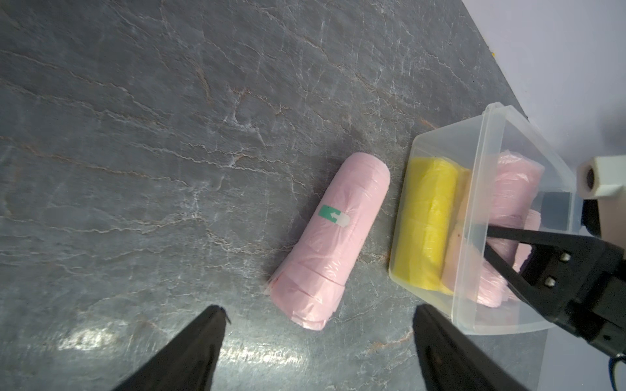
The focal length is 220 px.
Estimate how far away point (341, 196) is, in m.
0.18
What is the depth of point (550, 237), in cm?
16.5
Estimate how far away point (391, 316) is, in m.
0.27
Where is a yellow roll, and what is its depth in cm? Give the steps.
Position in the image: (426, 223)
Opposite edges: (420, 287), (436, 158)
Apparent size = √((436 − 420)² + (287 − 158)²) = 130 px
True size ≈ 12.9 cm
Distance from the camera = focal length × true size ÷ apparent size = 220 × 12.9 ÷ 130 = 21.8 cm
